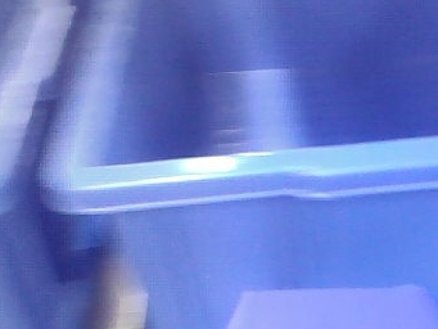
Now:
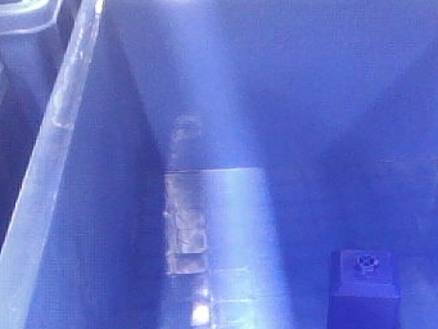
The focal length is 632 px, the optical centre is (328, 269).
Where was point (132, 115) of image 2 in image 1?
[181, 17]
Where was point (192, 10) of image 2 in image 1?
out of view
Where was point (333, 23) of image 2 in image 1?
out of view
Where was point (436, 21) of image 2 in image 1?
out of view
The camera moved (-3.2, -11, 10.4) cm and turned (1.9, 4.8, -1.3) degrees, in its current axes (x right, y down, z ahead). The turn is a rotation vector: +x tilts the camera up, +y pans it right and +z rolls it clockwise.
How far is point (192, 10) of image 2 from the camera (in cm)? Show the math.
Match in image 1: out of view, so can't triangulate
Depth ≈ 53.5 cm
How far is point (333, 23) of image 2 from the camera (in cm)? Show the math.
Match in image 1: out of view, so can't triangulate
Depth ≈ 56.1 cm
